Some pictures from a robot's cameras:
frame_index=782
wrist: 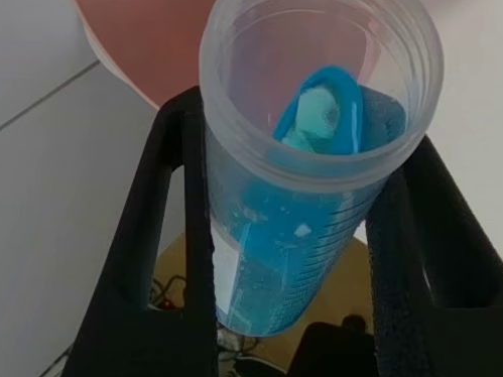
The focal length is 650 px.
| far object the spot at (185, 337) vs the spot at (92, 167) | The spot at (92, 167) |
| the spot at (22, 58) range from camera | 38.8 cm |
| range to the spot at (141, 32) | 29.0 cm |
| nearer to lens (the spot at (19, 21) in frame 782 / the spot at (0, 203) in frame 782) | The spot at (19, 21) in frame 782 |
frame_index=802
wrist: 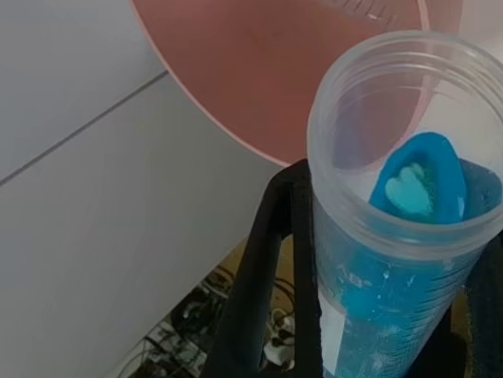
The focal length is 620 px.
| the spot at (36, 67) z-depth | 36.5 cm |
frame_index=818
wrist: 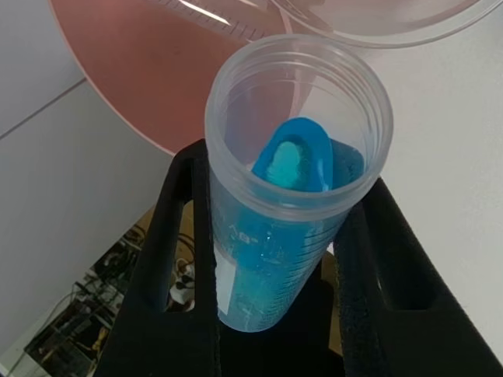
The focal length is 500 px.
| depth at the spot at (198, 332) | 7.7 cm |
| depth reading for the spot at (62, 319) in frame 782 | 64.6 cm |
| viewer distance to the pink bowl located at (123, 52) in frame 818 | 28.4 cm |
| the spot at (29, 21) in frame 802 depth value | 34.2 cm |
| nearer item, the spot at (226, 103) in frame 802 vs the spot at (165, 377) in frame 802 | The spot at (226, 103) in frame 802 |
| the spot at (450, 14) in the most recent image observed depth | 11.9 cm |
